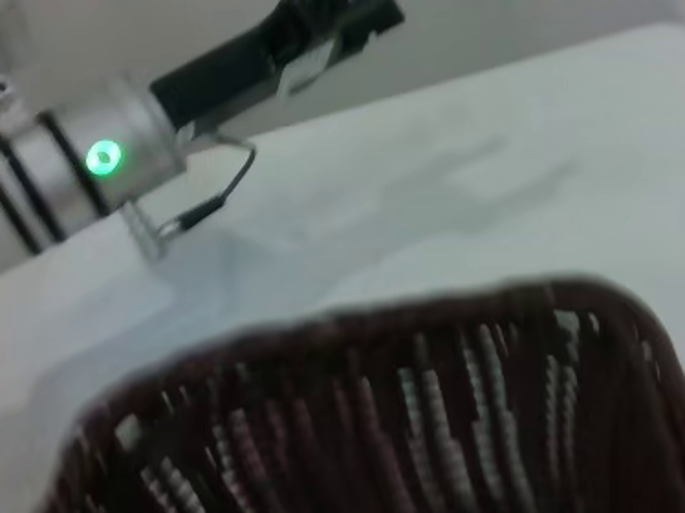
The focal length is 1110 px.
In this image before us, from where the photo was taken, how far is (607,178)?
0.670 metres

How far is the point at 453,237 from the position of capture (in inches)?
26.39

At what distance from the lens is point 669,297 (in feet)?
1.813

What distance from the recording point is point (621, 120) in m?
0.724

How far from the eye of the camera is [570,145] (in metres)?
0.717

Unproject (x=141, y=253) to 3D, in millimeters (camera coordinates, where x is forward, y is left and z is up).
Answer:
(791, 139, 2)

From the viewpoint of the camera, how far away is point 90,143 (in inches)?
22.82

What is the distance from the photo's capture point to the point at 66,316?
2.487 feet

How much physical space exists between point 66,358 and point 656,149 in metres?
0.392

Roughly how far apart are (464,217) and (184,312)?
186 millimetres

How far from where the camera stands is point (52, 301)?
30.69 inches

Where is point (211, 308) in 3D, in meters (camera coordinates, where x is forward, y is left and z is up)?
(0.700, 0.081, -0.032)

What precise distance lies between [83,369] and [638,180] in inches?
14.05

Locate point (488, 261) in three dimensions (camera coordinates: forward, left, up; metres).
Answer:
(0.636, -0.084, -0.003)

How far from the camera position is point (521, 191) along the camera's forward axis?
0.690 meters
